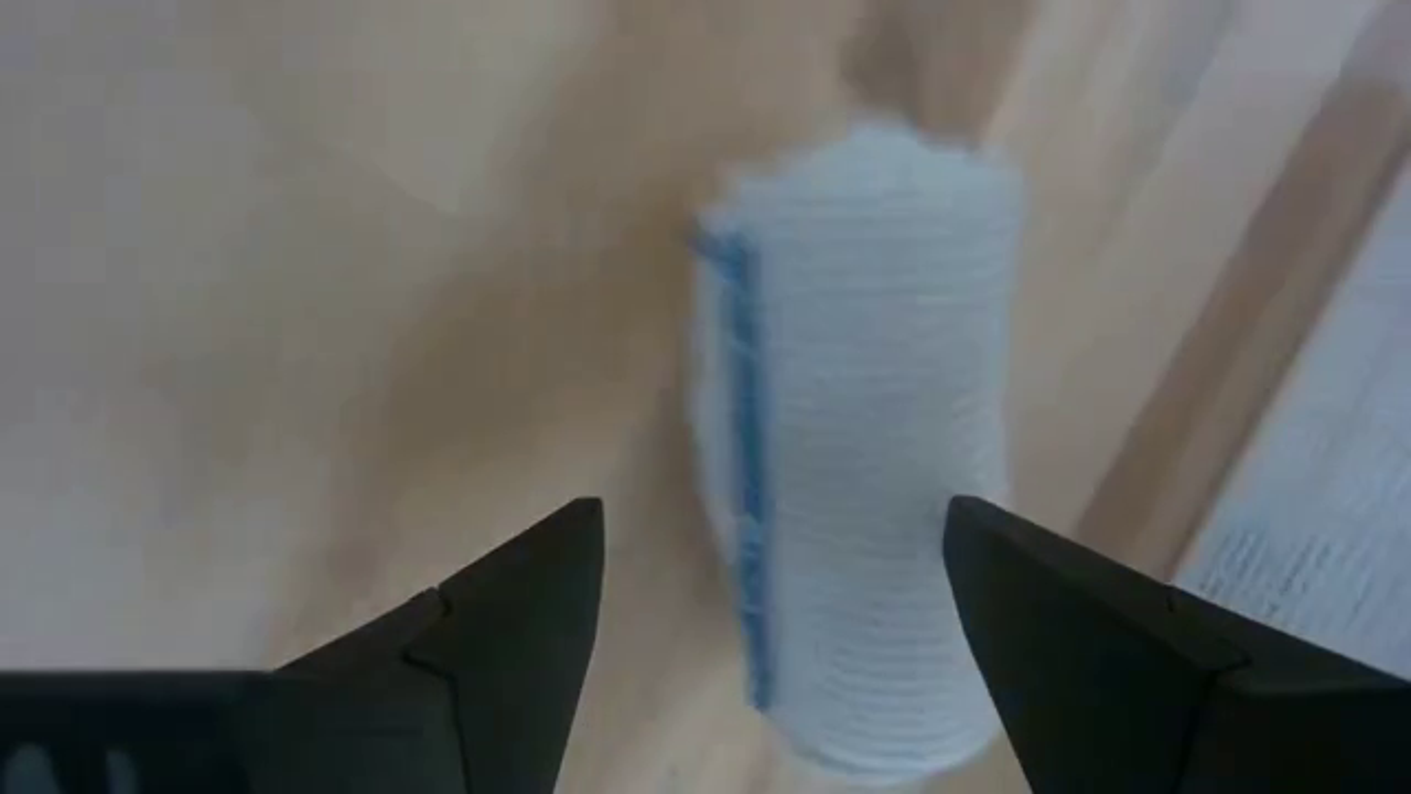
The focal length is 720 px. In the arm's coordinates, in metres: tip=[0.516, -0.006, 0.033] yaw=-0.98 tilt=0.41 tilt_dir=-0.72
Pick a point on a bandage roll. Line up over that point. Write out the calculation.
Bandage roll: pixel (867, 431)
Where the gripper would land: (734, 489)
Gap right in the picture ~ 0.019 m
Gap up in the picture ~ 0.012 m
Picture right, in the arm's axes = (cos(yaw), sin(yaw)) = (cos(-0.98), sin(-0.98)) = (0.557, -0.830)
Picture up, in the arm's axes = (-sin(yaw), cos(yaw)) = (0.830, 0.557)
Move = gap right * picture right + gap up * picture up = 0.019 * (0.557, -0.830) + 0.012 * (0.830, 0.557) = (0.021, -0.009) m
Target = tip + move = (0.516, -0.006) + (0.021, -0.009) = (0.537, -0.015) m
Distance to move = sqrt(0.021**2 + (-0.009)**2) = 0.023 m
Lined up before moving (within 0.02 m)? 0.023 >= 0.02, so no
